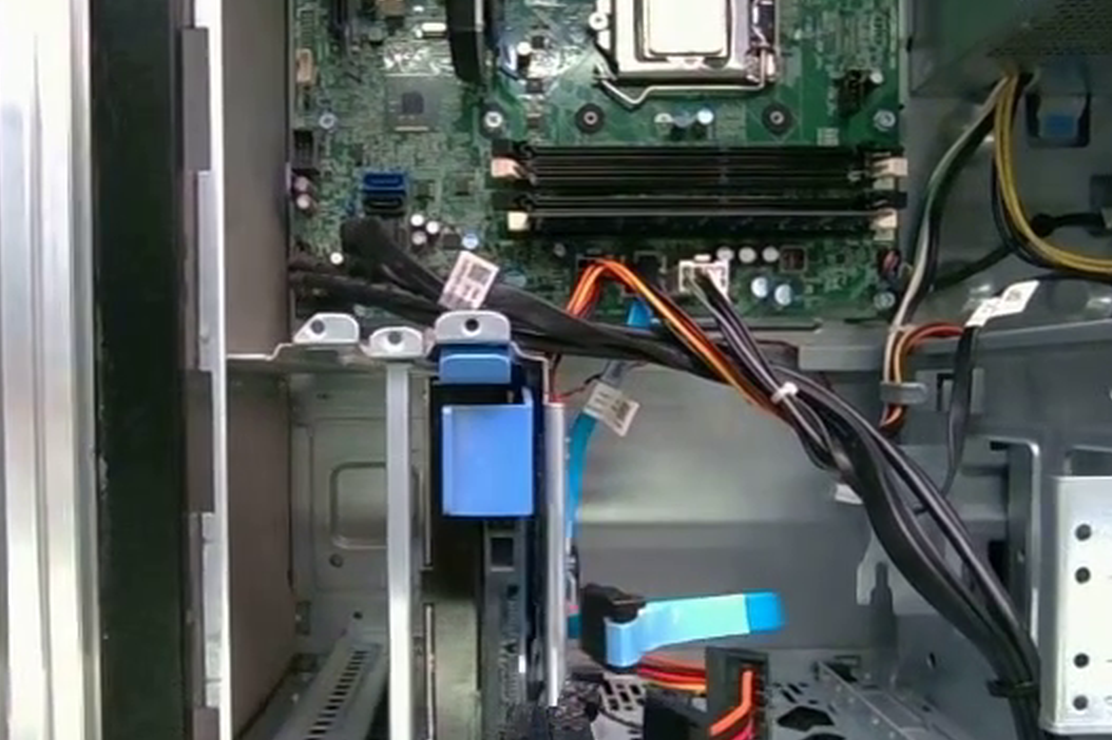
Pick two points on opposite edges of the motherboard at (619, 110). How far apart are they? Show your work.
True size ≈ 24.3 cm
Opposite edges: (294, 110), (897, 110)
Size in the image = 897 - 294 = 603 px
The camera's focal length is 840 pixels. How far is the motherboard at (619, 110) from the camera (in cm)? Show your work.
Distance = focal length · true size / size in the image = 840 · 24.3 / 603 = 33.9 cm
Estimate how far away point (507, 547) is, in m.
0.20
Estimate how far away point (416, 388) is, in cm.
20.3
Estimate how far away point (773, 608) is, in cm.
18.0
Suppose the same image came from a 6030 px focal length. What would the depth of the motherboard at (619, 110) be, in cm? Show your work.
Distance = focal length · true size / size in the image = 6030 · 24.3 / 603 = 243.0 cm
